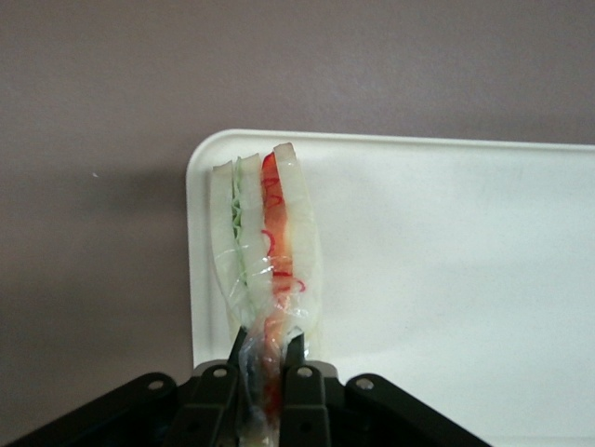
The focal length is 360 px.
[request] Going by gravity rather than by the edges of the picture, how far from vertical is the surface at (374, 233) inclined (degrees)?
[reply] Approximately 89 deg
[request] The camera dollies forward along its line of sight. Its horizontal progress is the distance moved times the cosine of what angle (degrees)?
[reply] Approximately 77 deg
